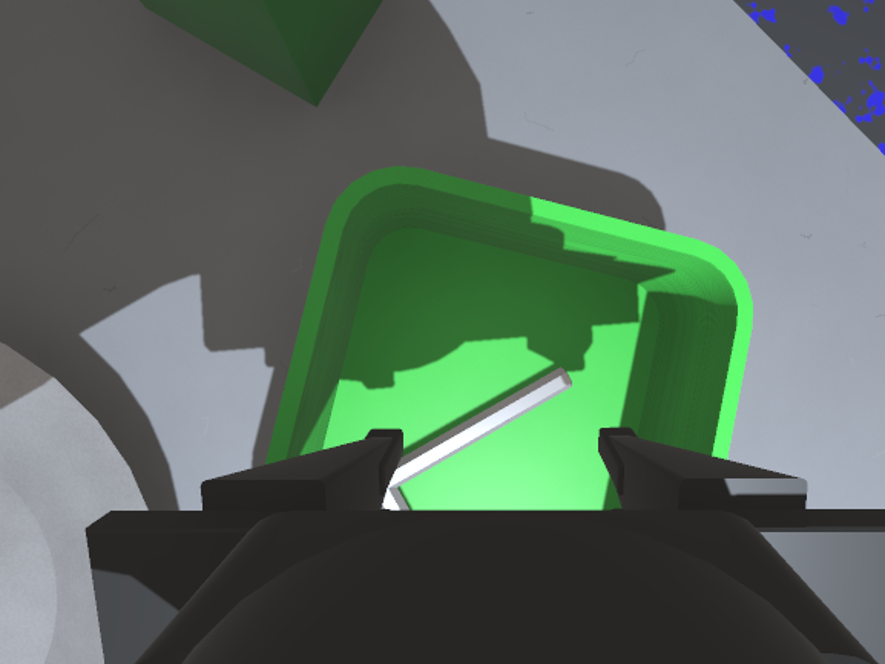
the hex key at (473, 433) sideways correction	9 mm to the left
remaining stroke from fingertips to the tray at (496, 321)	38 mm
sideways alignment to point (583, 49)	30 mm to the right
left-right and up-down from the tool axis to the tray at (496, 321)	1 mm to the left and 27 mm up
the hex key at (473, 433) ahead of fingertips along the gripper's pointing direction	24 mm
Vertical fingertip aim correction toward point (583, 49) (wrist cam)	Up
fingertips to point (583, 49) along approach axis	65 mm
